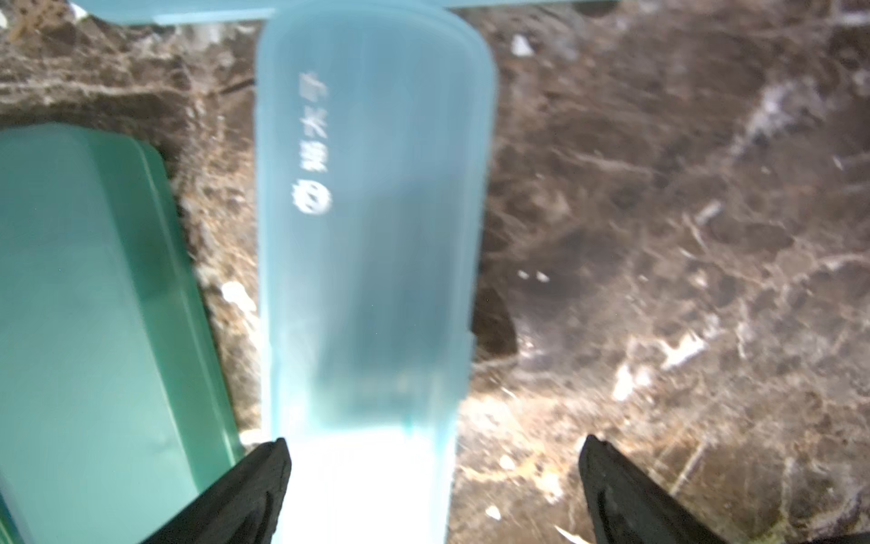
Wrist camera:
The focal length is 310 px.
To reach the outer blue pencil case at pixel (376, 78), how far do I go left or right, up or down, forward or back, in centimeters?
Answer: 2.1 centimeters to the left; 9.8 centimeters up; 6.4 centimeters forward.
